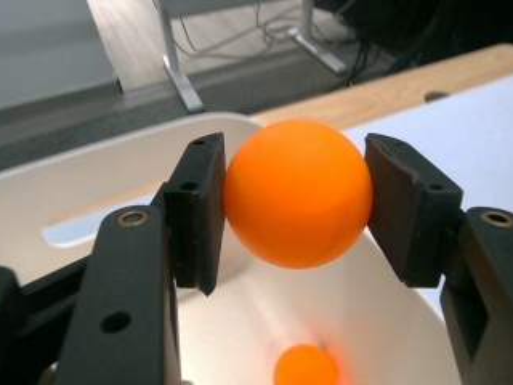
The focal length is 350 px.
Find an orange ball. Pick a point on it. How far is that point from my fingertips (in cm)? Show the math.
Where the fingertips would meet: at (287, 177), depth ≈ 10.8 cm
Orange ball: at (306, 366), depth ≈ 22.7 cm
Forward = object depth - fingertip depth = 22.7 - 10.8 = 11.9 cm
Right of the fingertips ≈ 1.8 cm
Down from the fingertips ≈ 11.8 cm
Total distance = sqrt(forward^2 + right^2 + down^2) = sqrt(11.9^2 + 1.8^2 + 11.8^2) = 16.9 cm
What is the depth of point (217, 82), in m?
1.771
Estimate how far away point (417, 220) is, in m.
0.081
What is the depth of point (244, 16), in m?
2.328
